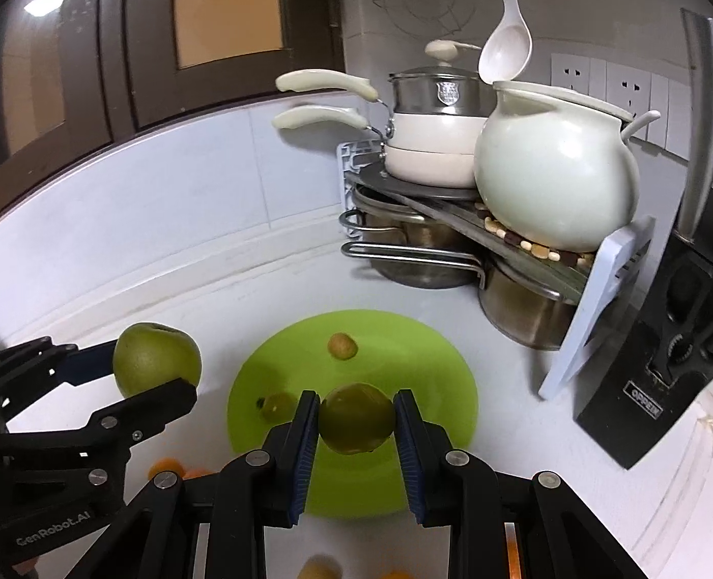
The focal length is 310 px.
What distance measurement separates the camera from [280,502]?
2.45 inches

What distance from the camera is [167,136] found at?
1.098ft

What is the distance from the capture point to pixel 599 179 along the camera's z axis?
158 millimetres

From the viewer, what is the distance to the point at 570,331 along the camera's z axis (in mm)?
190

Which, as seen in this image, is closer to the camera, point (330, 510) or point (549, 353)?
point (330, 510)

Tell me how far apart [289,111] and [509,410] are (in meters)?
0.431

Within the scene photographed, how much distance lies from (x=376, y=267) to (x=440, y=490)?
38.4 cm

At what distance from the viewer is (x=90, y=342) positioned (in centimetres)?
35.8

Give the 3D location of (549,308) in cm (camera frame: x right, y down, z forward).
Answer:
(19.0, 1.5, 26.8)

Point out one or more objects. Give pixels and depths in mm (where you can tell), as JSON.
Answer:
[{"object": "green fruit", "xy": [357, 417], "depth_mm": 102}, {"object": "pale round fruit", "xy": [319, 578], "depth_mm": 131}, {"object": "counter", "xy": [698, 473]}, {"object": "apple", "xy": [156, 359], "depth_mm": 119}, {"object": "plate", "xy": [444, 382], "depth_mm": 264}]

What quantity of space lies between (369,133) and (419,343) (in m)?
0.348

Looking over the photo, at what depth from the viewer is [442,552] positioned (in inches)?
6.02

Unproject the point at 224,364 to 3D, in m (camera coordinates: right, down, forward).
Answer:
(-0.146, 0.081, 0.317)

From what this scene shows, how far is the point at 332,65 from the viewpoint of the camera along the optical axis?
1.434 ft

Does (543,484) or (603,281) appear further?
(603,281)

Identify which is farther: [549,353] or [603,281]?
[549,353]

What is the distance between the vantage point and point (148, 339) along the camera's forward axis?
0.123m

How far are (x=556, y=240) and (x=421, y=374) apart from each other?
0.555 feet
